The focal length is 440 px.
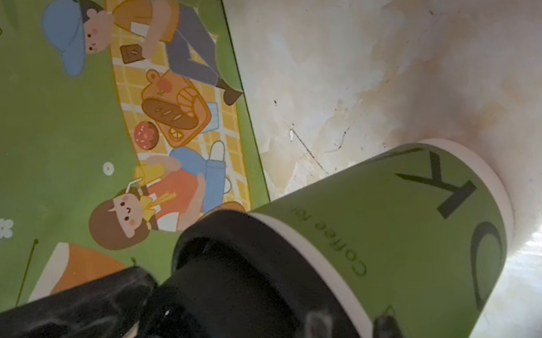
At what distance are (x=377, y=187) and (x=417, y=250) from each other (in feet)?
0.080

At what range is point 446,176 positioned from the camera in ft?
0.515

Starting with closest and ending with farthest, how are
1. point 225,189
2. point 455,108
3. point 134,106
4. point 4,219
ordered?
point 455,108 → point 4,219 → point 134,106 → point 225,189

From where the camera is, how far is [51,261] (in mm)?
243

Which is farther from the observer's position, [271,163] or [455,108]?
[271,163]

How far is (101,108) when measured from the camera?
0.815ft

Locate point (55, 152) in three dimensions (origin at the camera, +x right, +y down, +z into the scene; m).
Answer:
(-0.102, -0.010, 0.239)

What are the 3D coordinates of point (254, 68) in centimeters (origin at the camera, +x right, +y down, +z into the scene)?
(-0.9, -6.0, 27.5)

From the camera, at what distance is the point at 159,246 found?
0.273 m

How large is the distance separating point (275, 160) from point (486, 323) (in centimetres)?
15.0

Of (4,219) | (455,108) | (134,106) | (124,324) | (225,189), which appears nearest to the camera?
(124,324)

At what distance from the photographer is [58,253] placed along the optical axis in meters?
0.245

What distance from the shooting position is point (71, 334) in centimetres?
14.4

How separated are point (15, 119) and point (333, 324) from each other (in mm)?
188

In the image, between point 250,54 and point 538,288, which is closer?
point 538,288

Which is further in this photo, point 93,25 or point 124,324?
point 93,25

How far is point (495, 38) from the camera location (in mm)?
149

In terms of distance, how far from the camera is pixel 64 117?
24.0cm

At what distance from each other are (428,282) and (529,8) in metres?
0.094

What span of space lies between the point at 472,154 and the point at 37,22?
212 mm

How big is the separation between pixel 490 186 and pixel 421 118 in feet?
0.139

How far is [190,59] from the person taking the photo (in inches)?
10.69

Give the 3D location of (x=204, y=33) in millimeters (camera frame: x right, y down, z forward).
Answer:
(-39, -80, 274)
